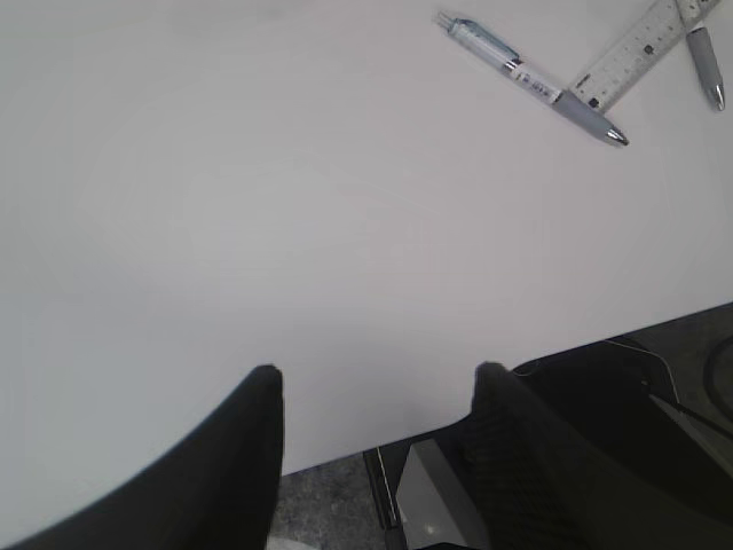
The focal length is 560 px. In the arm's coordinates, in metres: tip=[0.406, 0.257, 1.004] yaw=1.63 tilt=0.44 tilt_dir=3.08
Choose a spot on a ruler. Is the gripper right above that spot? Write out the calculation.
Ruler: pixel (609, 77)
Where the gripper would land: (352, 331)
Gap right in the picture ≈ 0.168 m
Gap up in the picture ≈ 0.168 m
Picture right, in the arm's axes = (cos(yaw), sin(yaw)) = (cos(1.63), sin(1.63)) = (-0.059, 0.998)
Picture up, in the arm's axes = (-sin(yaw), cos(yaw)) = (-0.998, -0.059)
Move = gap right × picture right + gap up × picture up = 0.168 × (-0.059, 0.998) + 0.168 × (-0.998, -0.059) = (-0.178, 0.158) m
Target = tip + move = (0.406, 0.257) + (-0.178, 0.158) = (0.228, 0.415) m
Distance to move = √((-0.178)² + 0.158²) = 0.238 m
Lined up (within 0.02 m)? 0.238 ≥ 0.02, so no
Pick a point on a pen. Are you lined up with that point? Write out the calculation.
Pen: pixel (464, 31)
Where the gripper would land: (352, 331)
Gap right in the picture ≈ 0.071 m
Gap up in the picture ≈ 0.193 m
Picture right, in the arm's axes = (cos(yaw), sin(yaw)) = (cos(1.63), sin(1.63)) = (-0.059, 0.998)
Picture up, in the arm's axes = (-sin(yaw), cos(yaw)) = (-0.998, -0.059)
Move = gap right × picture right + gap up × picture up = 0.071 × (-0.059, 0.998) + 0.193 × (-0.998, -0.059) = (-0.197, 0.059) m
Target = tip + move = (0.406, 0.257) + (-0.197, 0.059) = (0.209, 0.316) m
Distance to move = √((-0.197)² + 0.059²) = 0.206 m
Lined up (within 0.02 m)? 0.206 ≥ 0.02, so no
